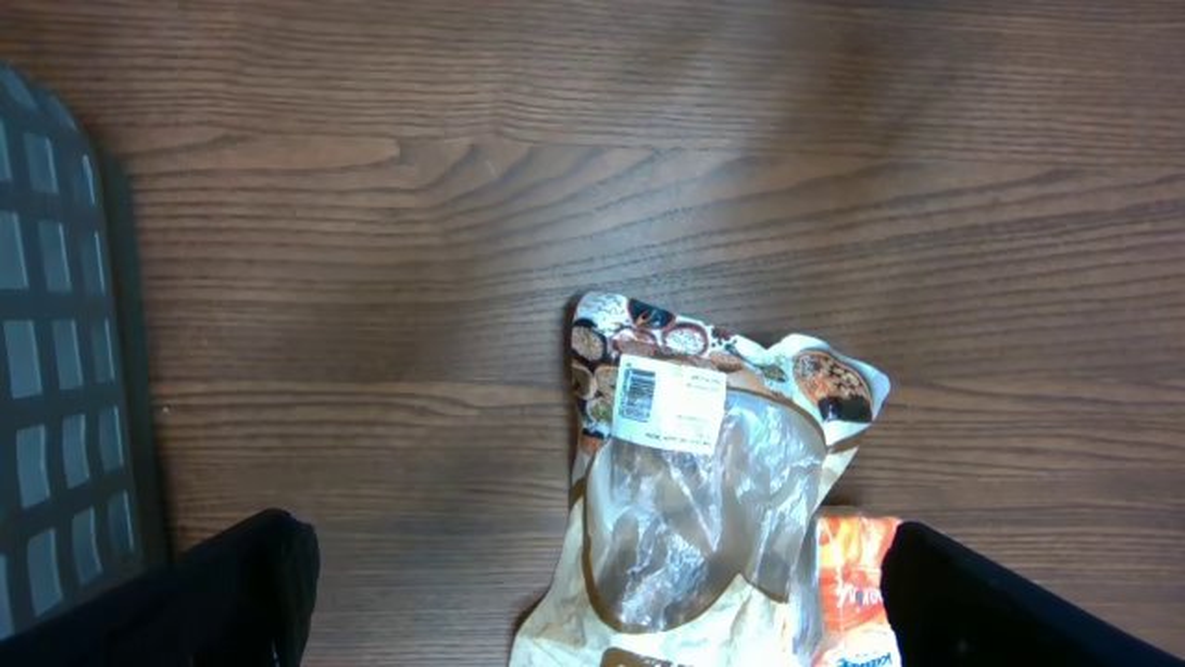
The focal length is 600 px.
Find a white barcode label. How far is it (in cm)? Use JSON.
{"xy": [669, 401], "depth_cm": 27.1}
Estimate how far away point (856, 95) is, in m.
0.32
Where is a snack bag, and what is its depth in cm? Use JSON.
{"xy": [717, 415], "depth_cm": 27.1}
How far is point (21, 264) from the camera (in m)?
0.20
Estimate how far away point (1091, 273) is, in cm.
34.1
